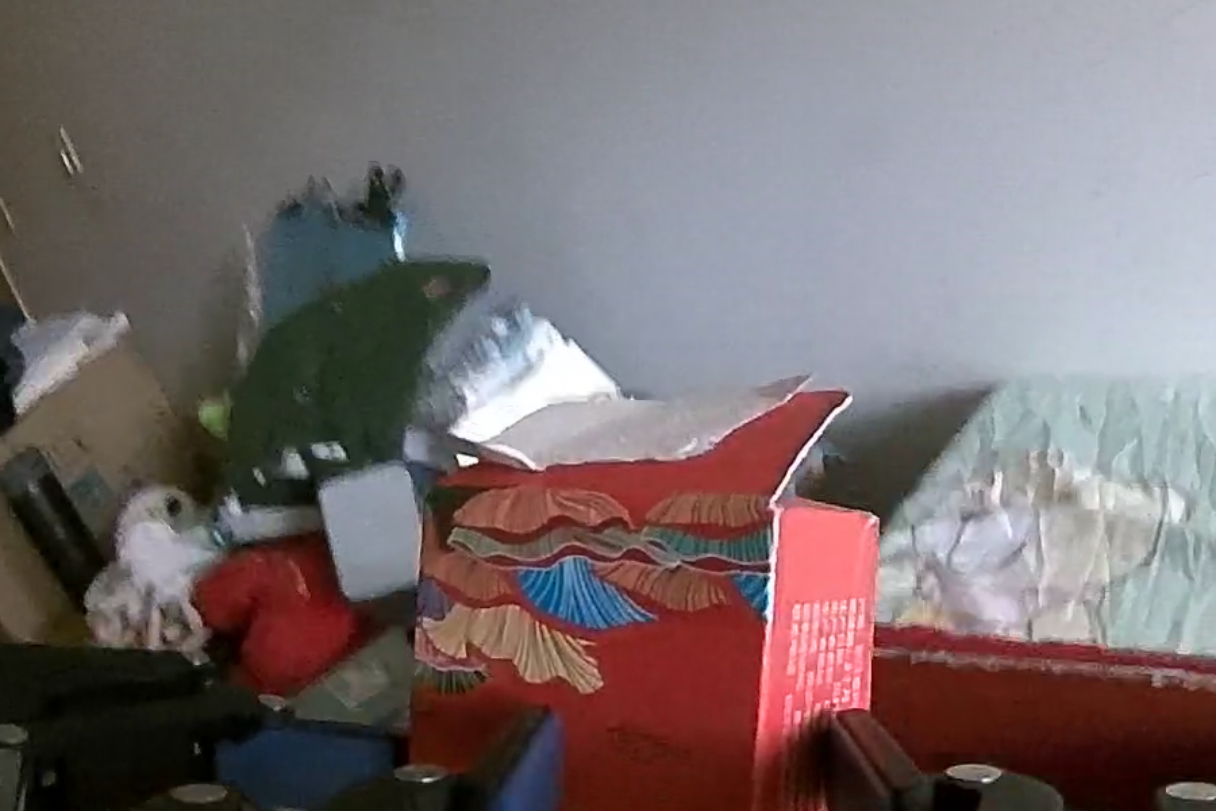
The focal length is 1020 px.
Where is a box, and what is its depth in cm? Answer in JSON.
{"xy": [684, 608], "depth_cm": 13.4}
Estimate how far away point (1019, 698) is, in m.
0.293
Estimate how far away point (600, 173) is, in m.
0.811
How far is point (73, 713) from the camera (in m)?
0.160
